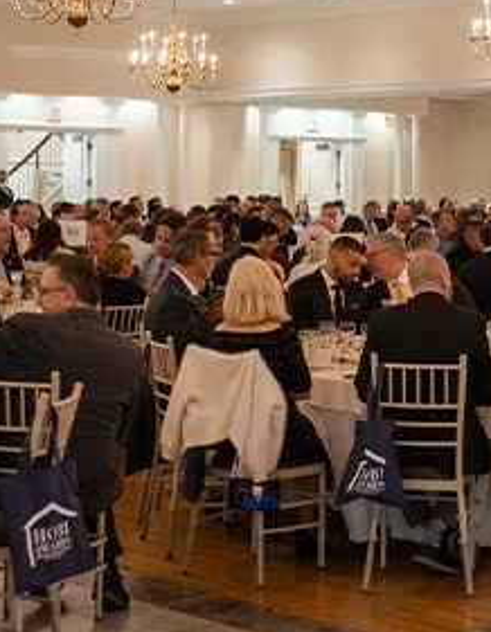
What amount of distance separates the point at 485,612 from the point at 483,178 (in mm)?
20290

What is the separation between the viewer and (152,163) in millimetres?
26628

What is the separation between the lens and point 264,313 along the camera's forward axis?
667 centimetres

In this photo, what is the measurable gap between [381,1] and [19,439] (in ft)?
58.2

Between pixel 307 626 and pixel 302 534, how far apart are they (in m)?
1.27

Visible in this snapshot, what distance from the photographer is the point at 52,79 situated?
24.7 meters

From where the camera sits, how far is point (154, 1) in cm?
2373

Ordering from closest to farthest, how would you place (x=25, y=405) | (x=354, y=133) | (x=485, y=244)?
(x=25, y=405) → (x=485, y=244) → (x=354, y=133)

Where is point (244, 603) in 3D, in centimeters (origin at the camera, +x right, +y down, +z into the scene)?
(0, 113, 646)

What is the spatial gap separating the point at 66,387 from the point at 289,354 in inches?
45.1

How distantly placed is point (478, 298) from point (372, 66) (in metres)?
13.0

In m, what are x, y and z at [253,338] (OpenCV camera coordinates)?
(0.03, 0.09, 6.65)

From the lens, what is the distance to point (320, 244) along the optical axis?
424 inches

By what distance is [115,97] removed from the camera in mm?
25596

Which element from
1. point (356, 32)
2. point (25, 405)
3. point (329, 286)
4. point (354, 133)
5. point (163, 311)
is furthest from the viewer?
point (354, 133)

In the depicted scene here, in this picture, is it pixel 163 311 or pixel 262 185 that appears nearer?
pixel 163 311

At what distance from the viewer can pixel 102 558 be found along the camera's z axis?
6.04m

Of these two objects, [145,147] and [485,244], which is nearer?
[485,244]

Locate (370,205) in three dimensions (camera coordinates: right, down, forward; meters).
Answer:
(1.33, -1.18, 17.45)

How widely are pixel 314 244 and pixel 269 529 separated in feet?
13.3

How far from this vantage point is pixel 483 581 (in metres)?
6.80

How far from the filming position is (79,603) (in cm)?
640

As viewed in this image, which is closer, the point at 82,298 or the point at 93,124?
the point at 82,298
